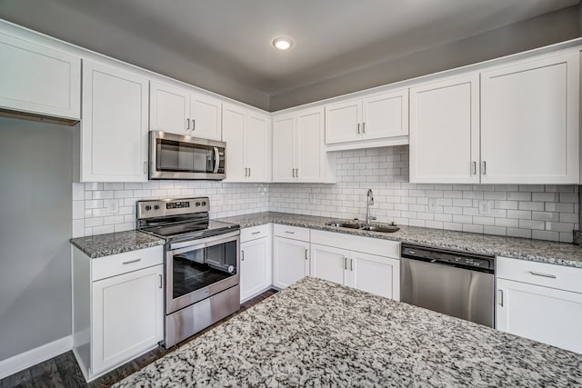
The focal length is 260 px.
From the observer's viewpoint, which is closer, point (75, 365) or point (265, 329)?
point (265, 329)

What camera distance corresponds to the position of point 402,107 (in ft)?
8.24

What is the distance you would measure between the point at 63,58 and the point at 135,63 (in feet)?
2.64

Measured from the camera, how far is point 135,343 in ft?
6.47

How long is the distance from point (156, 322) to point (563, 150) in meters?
3.35

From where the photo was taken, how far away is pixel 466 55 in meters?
2.53

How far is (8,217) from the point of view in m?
1.88

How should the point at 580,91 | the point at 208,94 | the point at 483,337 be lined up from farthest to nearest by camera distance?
1. the point at 208,94
2. the point at 580,91
3. the point at 483,337

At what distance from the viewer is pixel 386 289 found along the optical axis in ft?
7.74

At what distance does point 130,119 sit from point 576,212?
3.69 m

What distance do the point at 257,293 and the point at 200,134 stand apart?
6.34ft

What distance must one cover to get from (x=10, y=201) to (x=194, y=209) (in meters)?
1.42

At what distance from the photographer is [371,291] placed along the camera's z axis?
2.48 metres

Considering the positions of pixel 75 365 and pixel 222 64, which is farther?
pixel 222 64

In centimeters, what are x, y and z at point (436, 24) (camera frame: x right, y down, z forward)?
(130, -152, 230)

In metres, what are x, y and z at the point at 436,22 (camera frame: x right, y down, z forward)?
(1.29, -1.52, 2.28)

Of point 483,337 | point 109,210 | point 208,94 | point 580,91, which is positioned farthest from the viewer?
point 208,94

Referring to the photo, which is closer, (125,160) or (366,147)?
(125,160)

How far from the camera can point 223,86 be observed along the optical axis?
341 centimetres

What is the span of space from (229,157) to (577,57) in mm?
3047

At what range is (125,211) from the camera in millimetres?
2422

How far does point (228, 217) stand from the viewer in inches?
133

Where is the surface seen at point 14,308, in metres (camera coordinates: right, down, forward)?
(-2.07, 0.86, 1.92)
